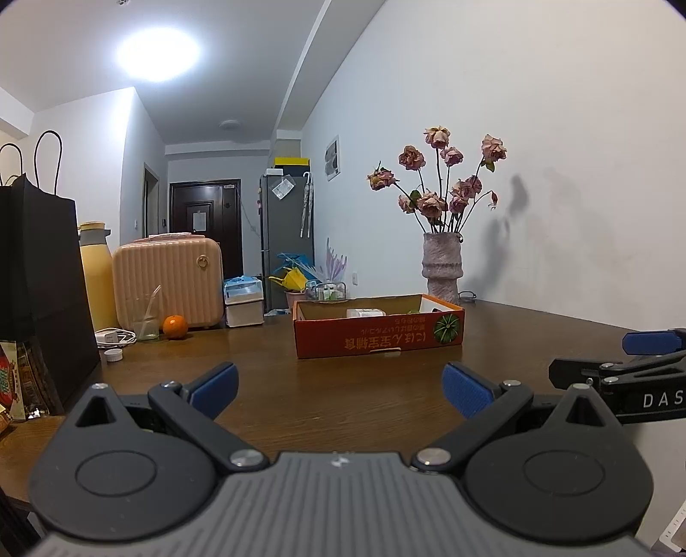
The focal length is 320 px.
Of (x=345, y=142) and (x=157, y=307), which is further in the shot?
(x=345, y=142)

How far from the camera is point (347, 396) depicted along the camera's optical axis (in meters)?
0.405

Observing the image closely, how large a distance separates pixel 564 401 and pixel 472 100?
4.148 ft

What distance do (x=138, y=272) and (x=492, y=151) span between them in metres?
1.007

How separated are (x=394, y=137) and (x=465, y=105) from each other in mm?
621

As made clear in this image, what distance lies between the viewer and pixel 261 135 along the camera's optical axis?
4227mm

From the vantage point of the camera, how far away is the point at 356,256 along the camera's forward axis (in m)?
2.328

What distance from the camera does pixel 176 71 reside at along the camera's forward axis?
7.221ft

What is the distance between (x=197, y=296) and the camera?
29.69 inches

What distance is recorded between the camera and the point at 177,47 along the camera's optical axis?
72.30 inches

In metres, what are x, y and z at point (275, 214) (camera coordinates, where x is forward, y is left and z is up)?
(3.311, 0.719, 0.761)

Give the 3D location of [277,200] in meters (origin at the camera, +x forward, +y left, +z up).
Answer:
(3.305, 0.700, 0.911)

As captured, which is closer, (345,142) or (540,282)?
(540,282)

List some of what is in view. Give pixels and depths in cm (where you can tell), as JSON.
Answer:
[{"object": "red cardboard tray", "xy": [377, 339], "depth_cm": 56.8}, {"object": "orange", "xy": [175, 327], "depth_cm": 67.0}, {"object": "tall black paper bag", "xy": [41, 291]}, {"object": "yellow flask", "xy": [97, 274], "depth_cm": 65.1}, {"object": "small white box", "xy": [365, 313]}, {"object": "white charger", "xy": [112, 337], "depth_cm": 59.1}]

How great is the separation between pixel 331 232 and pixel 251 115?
6.903ft

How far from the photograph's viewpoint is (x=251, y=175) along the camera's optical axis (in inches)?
188.62

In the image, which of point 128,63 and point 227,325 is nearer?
point 227,325

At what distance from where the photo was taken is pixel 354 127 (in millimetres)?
2148
